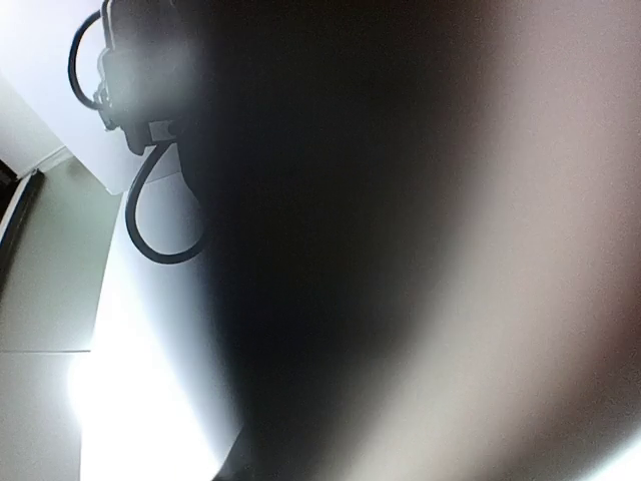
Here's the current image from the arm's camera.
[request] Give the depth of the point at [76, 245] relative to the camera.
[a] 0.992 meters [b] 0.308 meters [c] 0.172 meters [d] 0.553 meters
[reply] a
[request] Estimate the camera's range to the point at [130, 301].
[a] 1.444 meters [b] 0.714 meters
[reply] b
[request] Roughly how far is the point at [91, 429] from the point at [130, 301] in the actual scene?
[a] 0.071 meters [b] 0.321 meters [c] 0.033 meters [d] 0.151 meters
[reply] b
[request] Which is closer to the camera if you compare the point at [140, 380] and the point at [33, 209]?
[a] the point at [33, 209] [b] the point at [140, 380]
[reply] b
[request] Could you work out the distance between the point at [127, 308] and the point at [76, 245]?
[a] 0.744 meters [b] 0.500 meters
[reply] b
